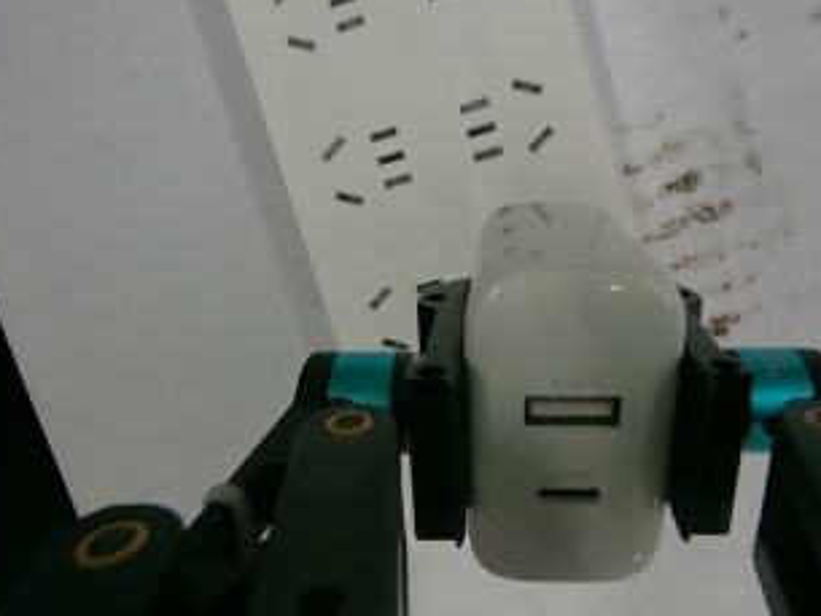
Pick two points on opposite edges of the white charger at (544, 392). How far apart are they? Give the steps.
True size ~ 2.9 cm
Endpoints: (469, 392), (674, 392)
Size in the image = 674 - 469 = 205 px
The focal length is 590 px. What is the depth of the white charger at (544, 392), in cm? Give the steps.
Depth = focal length * true size / size in the image = 590 * 2.9 / 205 = 8.3 cm
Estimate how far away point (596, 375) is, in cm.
8.2
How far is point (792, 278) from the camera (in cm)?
17.5
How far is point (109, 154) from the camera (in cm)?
19.4
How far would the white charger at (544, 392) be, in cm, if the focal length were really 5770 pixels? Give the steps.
Depth = focal length * true size / size in the image = 5770 * 2.9 / 205 = 81.6 cm
